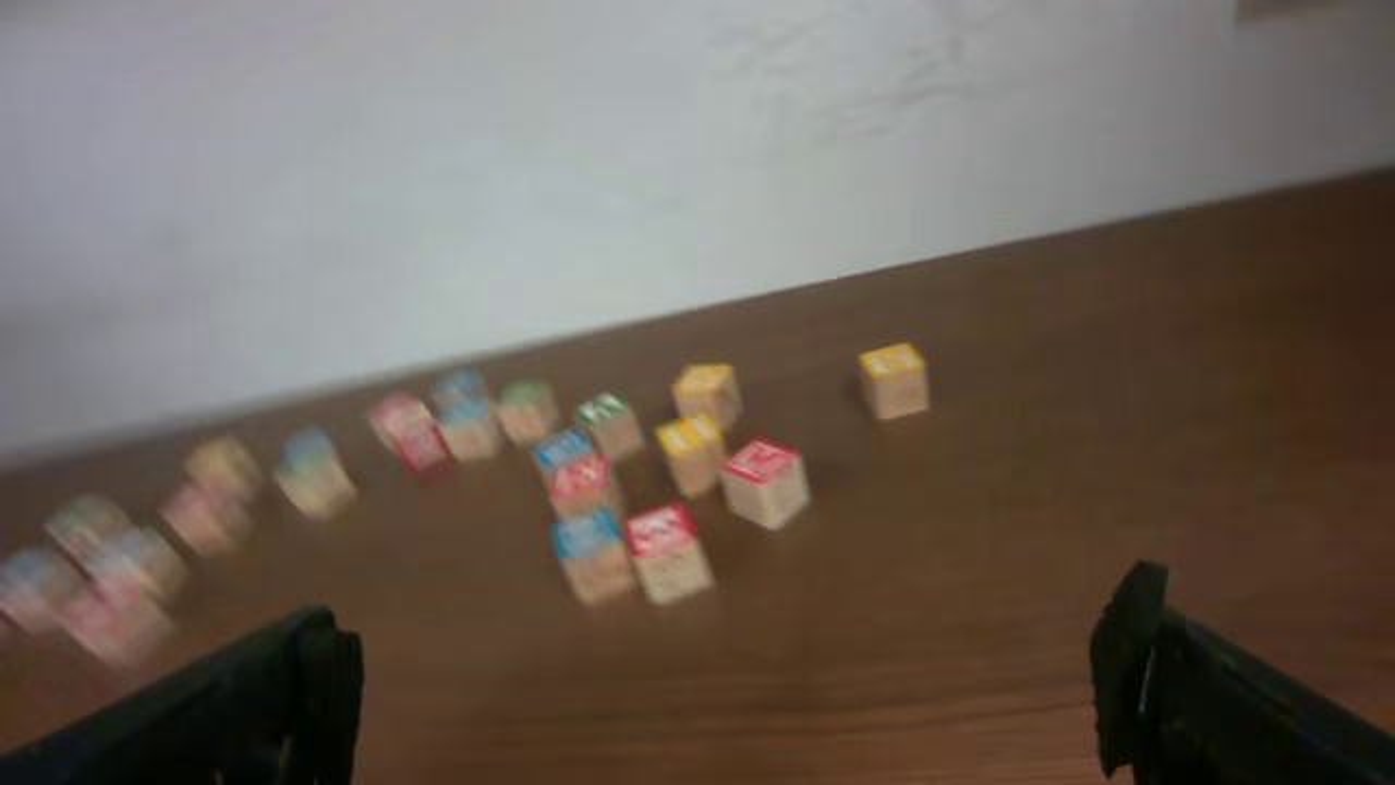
The width across the cube at [661, 533] works out to 3.1cm.
The estimated width of the block at [763, 472] is 4.7cm.
The depth of the cube at [661, 533] is 33.7cm.
